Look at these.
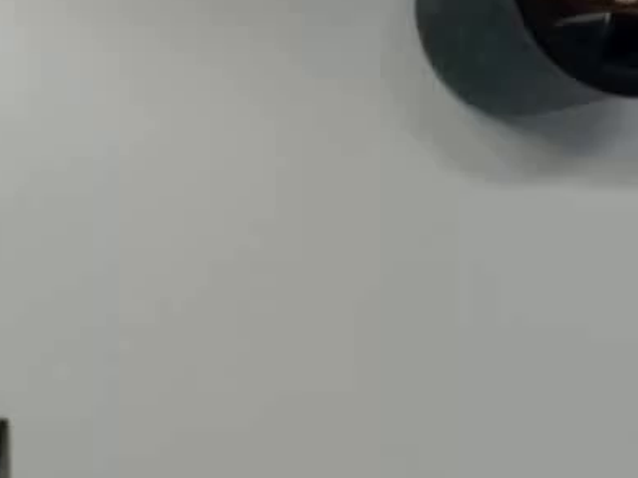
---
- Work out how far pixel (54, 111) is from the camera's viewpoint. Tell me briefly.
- I'd say 48.4 cm.
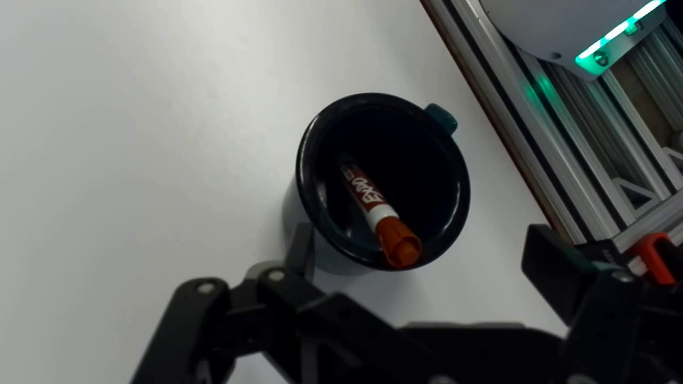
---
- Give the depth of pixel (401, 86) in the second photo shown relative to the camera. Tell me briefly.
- Looks like 34.8 cm.
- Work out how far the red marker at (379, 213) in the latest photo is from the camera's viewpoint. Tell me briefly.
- I'd say 21.6 cm.
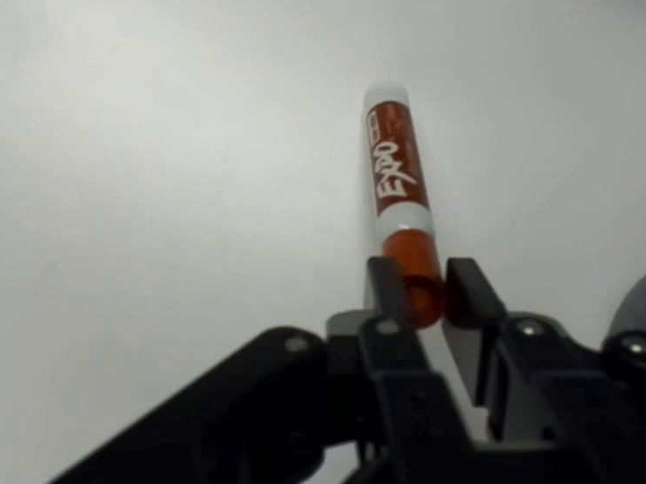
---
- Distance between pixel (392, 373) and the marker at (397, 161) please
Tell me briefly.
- About 11.7 cm apart.
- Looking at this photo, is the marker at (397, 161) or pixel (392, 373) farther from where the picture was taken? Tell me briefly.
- It would be the marker at (397, 161).
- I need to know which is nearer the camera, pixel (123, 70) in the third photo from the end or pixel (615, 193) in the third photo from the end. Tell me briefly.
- I'd say pixel (123, 70) in the third photo from the end.
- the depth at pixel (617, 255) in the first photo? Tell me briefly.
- I'd say 57.3 cm.
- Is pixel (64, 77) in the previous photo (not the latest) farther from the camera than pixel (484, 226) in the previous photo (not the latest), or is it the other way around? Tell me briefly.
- Pixel (484, 226) in the previous photo (not the latest) sits farther back.
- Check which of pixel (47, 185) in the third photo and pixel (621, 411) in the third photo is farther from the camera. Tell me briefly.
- My answer is pixel (47, 185) in the third photo.
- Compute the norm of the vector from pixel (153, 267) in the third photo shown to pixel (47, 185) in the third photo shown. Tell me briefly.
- Close to 5.7 cm.
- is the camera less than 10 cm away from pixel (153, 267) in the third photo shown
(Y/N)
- N
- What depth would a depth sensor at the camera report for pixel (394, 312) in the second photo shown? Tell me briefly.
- About 29.0 cm.
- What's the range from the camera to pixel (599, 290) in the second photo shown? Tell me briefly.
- The depth is 10.3 cm.
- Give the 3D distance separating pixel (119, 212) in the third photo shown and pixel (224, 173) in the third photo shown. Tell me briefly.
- About 4.5 cm.
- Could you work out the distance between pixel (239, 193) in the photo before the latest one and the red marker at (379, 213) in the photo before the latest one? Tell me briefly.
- Straight line: 11.8 cm.
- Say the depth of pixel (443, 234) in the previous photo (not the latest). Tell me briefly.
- Somewhere near 22.2 cm.
